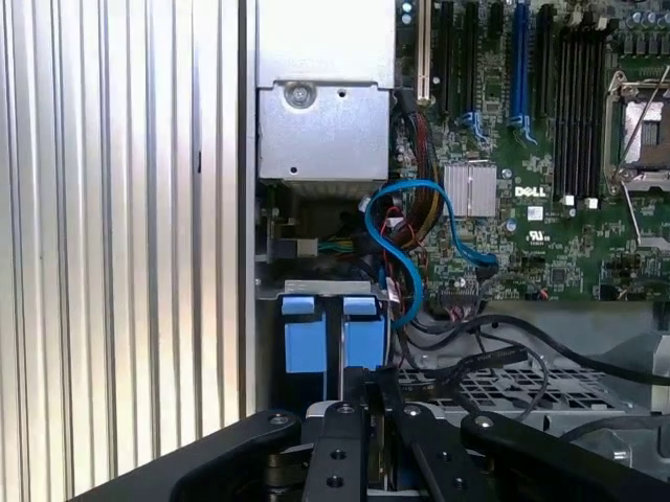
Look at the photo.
- the depth at the disk near [360, 340]? Answer in cm. Answer in JSON.
- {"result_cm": 21.4}
- the depth at the motherboard near [545, 157]? Answer in cm. Answer in JSON.
- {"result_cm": 34.6}
- the depth at the spot at [254, 387]? Answer in cm. Answer in JSON.
- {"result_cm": 20.4}
- the depth at the spot at [44, 218]? Answer in cm. Answer in JSON.
- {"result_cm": 35.0}
- the depth at the spot at [577, 208]? Answer in cm. Answer in JSON.
- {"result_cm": 33.4}
- the depth at the spot at [558, 161]? Answer in cm. Answer in JSON.
- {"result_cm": 34.3}
